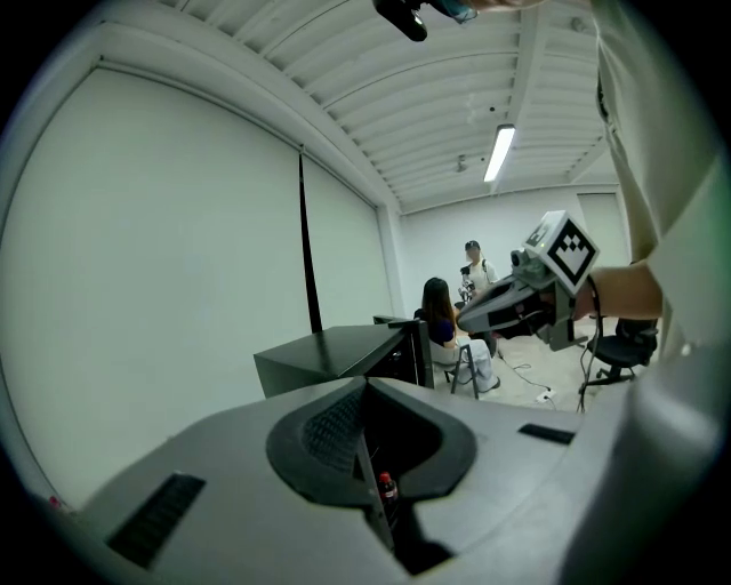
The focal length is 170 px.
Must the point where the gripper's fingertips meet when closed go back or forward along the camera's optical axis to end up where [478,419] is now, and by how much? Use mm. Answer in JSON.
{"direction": "back", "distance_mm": 60}

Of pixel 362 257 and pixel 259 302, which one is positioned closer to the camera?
pixel 259 302

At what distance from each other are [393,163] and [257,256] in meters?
2.49

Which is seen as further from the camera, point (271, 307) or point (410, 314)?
point (410, 314)

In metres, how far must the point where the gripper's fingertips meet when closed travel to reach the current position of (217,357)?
0.97

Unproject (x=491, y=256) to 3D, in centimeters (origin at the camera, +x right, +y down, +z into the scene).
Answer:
(260.4, -75.8, 306.9)

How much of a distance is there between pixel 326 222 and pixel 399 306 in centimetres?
188.0

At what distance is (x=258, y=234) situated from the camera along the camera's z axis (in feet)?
3.23

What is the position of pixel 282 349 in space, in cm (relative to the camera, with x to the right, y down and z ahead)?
(-26.2, 17.7, 49.7)

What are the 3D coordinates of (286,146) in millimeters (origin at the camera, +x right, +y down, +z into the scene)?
(-736, -1350, 1219)

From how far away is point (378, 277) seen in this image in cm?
262.7

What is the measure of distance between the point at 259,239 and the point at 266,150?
805mm

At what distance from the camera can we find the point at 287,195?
4.012 feet

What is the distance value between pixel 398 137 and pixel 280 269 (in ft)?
7.20

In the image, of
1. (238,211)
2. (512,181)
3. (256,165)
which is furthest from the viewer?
(512,181)

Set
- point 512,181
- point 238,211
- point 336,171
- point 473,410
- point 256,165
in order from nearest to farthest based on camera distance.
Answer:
point 473,410 → point 238,211 → point 256,165 → point 336,171 → point 512,181

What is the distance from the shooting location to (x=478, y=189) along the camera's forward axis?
117.55 inches

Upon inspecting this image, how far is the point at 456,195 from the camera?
3.19m

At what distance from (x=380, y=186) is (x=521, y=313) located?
3.10 meters

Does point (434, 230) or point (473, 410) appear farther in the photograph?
point (434, 230)

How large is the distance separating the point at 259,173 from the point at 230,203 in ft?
1.29

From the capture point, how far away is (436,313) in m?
1.30

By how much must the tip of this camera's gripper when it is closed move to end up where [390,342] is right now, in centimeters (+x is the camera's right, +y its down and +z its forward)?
(5.7, 8.0, 34.4)

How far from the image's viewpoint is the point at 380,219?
297.2 centimetres

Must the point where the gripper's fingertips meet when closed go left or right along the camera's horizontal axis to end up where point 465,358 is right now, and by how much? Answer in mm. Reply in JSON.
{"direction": "right", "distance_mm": 892}

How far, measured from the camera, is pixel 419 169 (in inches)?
97.23

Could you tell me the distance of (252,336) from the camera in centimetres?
87.5
